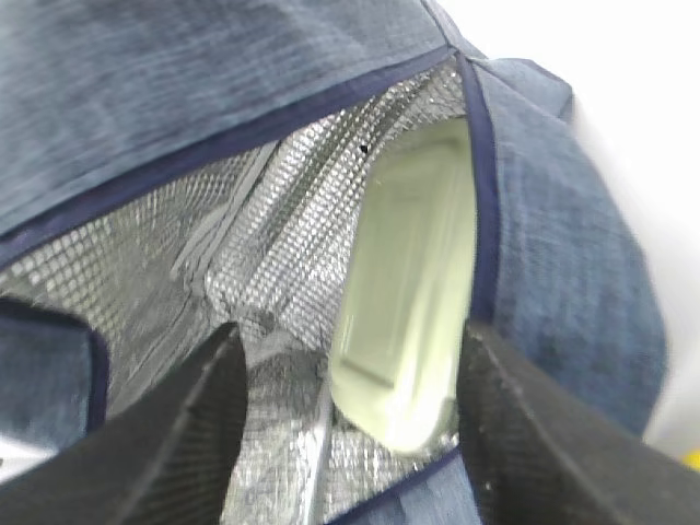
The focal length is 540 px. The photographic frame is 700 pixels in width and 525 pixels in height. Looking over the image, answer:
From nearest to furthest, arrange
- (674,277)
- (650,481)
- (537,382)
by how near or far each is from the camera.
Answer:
(650,481)
(537,382)
(674,277)

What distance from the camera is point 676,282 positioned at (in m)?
0.191

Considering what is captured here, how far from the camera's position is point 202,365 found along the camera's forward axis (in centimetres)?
9.6

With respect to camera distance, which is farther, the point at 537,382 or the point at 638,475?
the point at 537,382

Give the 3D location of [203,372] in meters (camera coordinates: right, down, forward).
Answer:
(-0.026, 0.023, 0.094)

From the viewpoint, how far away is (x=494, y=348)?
0.102 meters

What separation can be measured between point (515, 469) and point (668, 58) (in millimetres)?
188

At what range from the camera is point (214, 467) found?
0.318 feet

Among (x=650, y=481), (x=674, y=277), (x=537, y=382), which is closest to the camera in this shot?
(x=650, y=481)

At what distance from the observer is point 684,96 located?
20.0 cm

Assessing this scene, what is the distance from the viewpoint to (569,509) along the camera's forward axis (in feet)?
0.210

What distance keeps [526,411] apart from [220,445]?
55 mm

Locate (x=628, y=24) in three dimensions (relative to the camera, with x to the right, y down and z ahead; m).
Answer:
(0.114, -0.090, 0.223)

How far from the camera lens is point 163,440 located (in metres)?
0.075

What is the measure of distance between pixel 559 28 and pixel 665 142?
8.3cm

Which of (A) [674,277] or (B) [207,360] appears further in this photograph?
(A) [674,277]

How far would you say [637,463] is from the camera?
68 millimetres

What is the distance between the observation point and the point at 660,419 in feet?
0.619

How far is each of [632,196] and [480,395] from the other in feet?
0.476

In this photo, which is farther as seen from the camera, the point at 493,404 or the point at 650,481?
the point at 493,404

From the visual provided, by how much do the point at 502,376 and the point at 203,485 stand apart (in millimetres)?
53

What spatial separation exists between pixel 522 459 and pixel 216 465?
0.175 feet

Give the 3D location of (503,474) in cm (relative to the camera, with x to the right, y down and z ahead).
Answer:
(2.5, 3.9, 9.0)
